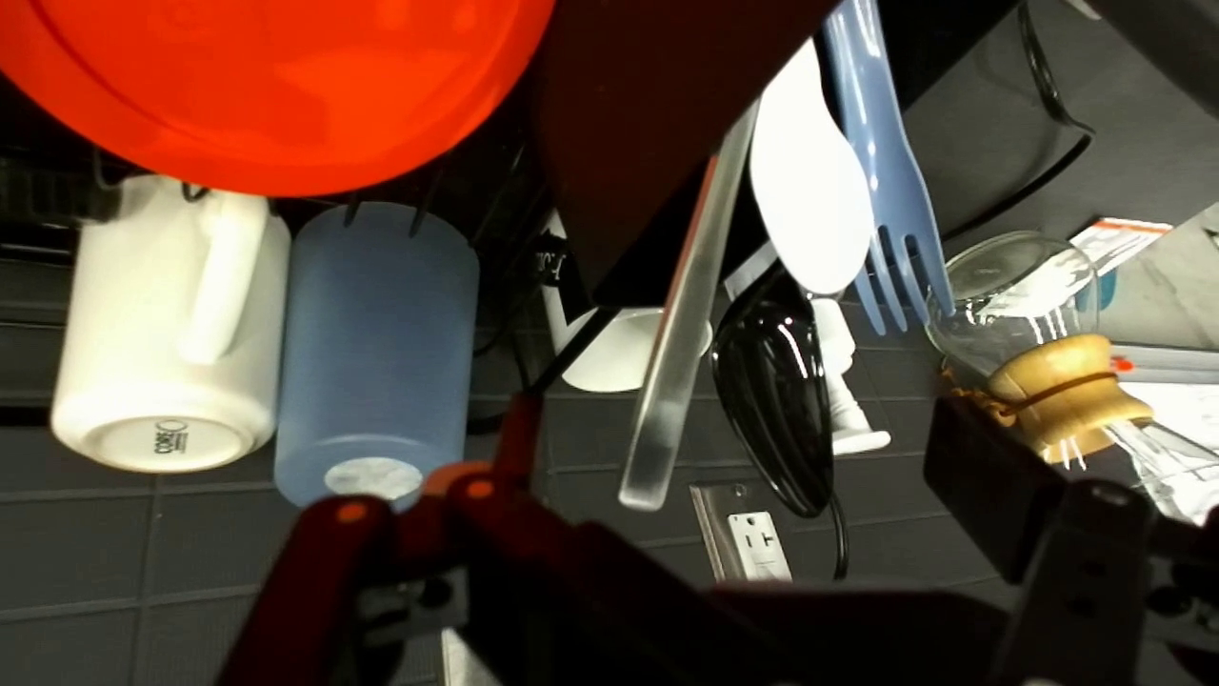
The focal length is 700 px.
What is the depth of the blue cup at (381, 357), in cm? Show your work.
Physical size ≈ 7.6 cm
Edges: (284, 349), (471, 366)
Apparent size = √((471 − 284)² + (366 − 349)²) = 188 px
Depth = focal length × physical size / apparent size = 700 × 7.6 / 188 = 28.3 cm
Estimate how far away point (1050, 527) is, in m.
0.10
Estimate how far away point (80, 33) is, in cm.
17.4
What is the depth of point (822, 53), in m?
0.18
